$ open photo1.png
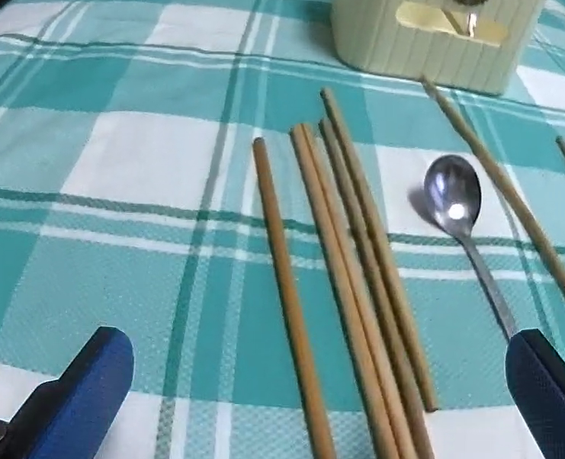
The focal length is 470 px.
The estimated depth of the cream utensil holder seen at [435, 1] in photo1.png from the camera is 30.1 centimeters.
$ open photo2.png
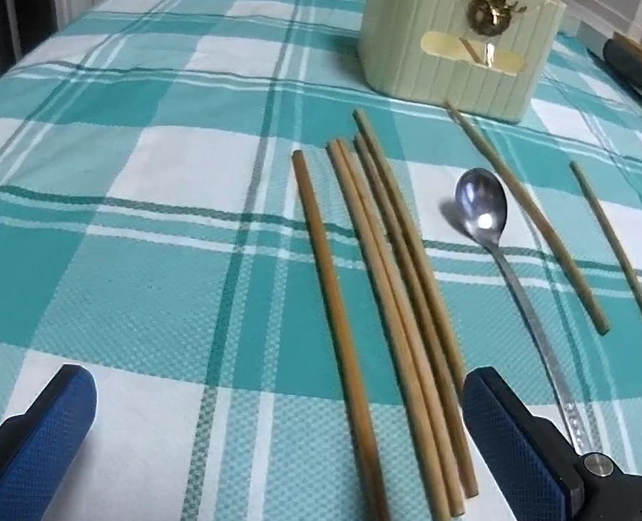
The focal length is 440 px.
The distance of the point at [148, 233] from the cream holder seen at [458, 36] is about 27.4 centimeters.
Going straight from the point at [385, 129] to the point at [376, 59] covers 7.9 centimeters.
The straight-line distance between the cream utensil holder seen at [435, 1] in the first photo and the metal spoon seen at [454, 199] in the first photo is 16.3 centimeters.
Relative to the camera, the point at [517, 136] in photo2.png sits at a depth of 34.8 centimeters.
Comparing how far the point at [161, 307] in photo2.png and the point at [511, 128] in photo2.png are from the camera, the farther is the point at [511, 128] in photo2.png.
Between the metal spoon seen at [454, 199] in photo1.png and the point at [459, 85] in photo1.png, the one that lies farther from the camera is the point at [459, 85] in photo1.png.
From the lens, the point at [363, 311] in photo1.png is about 20.0 centimeters away.
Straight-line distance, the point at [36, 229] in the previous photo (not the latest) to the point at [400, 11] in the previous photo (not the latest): 28.2 centimeters.
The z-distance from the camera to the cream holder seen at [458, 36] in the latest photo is 30.5 centimeters.
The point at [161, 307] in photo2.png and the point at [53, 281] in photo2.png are 5.5 centimeters apart.
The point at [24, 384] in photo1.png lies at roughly 15.8 centimeters from the camera.
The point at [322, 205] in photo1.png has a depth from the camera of 24.1 centimeters.
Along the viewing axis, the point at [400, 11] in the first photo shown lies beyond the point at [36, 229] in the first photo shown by 10.3 centimeters.
